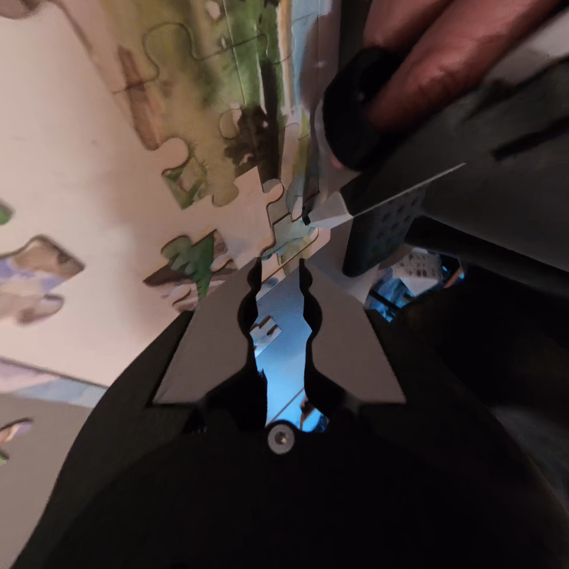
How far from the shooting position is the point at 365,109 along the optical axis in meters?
0.089

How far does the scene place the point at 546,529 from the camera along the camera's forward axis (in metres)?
0.150

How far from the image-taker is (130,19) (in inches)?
2.73

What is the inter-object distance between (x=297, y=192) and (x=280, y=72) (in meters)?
0.065

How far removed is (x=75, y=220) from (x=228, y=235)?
71 mm

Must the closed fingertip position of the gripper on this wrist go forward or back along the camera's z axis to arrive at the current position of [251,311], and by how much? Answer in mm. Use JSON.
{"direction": "back", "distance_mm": 50}

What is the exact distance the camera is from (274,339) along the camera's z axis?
0.919 ft

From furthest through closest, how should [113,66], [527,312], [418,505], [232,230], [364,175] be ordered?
[527,312], [232,230], [364,175], [113,66], [418,505]

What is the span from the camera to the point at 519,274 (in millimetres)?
243

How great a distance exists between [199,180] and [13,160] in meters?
0.059

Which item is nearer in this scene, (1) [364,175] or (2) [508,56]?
(2) [508,56]

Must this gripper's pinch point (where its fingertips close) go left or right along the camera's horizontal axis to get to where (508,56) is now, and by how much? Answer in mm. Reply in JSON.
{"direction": "right", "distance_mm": 55}

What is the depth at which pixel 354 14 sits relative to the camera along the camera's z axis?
115 millimetres

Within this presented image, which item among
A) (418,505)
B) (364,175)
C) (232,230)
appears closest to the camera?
(418,505)

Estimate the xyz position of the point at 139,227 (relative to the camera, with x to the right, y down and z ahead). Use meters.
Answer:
(-0.064, -0.025, 0.105)

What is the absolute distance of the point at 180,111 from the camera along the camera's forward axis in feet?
0.298

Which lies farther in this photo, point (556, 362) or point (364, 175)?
point (556, 362)

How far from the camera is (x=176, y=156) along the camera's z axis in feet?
0.324

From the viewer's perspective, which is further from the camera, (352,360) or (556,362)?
(556,362)

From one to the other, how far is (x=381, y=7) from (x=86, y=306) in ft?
0.533

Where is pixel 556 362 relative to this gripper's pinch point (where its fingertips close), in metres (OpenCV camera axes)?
(0.230, 0.080, 0.049)

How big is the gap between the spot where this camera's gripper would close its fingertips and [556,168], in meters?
0.242

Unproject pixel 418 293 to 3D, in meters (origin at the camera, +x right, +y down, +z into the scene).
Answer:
(1.254, 0.082, 2.232)

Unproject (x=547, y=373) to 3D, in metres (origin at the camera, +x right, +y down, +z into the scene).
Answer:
(0.223, 0.075, 0.202)

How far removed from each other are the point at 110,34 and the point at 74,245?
6.9 cm

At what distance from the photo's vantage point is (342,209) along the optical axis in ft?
0.392

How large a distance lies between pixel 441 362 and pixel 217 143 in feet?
0.894
